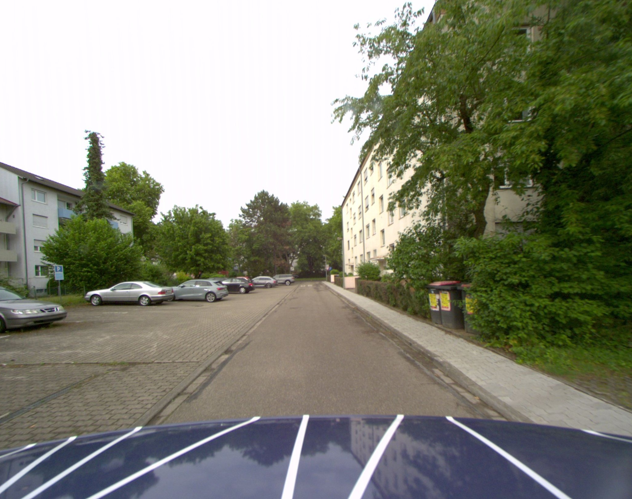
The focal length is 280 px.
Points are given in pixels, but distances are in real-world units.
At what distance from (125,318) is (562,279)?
547 inches

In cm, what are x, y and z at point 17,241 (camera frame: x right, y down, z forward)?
(-3081, -76, 2790)

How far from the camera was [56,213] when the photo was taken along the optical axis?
3223 cm

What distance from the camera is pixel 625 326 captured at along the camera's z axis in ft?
14.3

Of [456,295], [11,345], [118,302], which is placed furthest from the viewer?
[118,302]

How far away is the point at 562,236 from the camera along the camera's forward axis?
5.11 metres

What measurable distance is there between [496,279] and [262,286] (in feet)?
108

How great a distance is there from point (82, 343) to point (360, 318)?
8521mm

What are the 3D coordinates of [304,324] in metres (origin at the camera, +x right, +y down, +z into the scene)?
(-0.41, 2.44, 8.86)

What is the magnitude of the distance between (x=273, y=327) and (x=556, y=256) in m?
7.08

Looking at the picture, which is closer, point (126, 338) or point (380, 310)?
point (126, 338)

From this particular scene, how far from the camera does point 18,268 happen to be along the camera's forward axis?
27.7 meters

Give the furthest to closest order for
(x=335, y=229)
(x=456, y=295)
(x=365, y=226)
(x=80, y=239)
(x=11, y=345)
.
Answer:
1. (x=335, y=229)
2. (x=365, y=226)
3. (x=80, y=239)
4. (x=11, y=345)
5. (x=456, y=295)

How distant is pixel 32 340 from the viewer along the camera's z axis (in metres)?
7.24

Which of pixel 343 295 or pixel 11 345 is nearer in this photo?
pixel 11 345

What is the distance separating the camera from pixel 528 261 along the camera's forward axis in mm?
4396

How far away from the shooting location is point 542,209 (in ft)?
16.8

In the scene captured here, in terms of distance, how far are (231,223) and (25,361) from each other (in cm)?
6603

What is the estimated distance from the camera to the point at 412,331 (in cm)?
715

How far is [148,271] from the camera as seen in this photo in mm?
23403

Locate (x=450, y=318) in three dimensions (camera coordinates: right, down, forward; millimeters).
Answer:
(2974, 1545, 6221)

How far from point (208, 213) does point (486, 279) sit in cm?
3285

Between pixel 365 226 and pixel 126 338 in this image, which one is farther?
pixel 365 226
